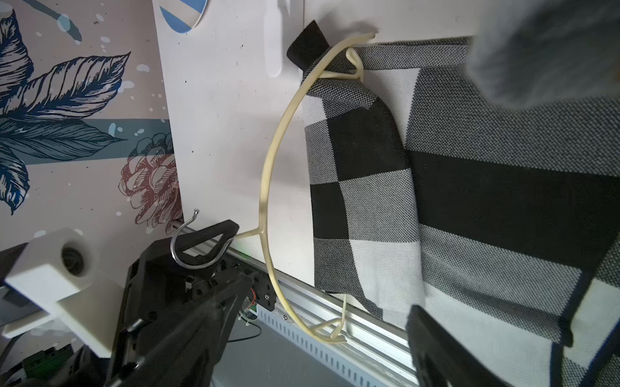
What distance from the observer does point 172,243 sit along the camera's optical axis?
208 millimetres

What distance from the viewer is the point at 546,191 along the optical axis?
0.613ft

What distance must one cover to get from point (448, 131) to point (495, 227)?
0.10 meters

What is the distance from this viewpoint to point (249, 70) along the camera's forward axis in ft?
1.19

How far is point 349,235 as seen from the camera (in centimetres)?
29.3

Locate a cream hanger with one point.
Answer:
(263, 187)

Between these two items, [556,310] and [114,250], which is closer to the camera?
[556,310]

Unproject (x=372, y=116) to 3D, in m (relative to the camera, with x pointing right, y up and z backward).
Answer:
(0.067, 0.077, -0.236)

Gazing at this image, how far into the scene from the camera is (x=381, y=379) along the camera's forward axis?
33.9 cm

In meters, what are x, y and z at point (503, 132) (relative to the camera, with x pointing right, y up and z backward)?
(0.170, 0.050, -0.193)

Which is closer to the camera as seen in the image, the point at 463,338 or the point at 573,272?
the point at 573,272

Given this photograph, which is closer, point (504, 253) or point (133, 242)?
point (504, 253)

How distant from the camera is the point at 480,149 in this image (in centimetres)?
20.6

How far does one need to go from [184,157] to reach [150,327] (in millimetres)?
460

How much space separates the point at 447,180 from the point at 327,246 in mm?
169

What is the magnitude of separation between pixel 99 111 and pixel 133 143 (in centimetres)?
8.5

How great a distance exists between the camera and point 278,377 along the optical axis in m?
0.50

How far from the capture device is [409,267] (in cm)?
24.7
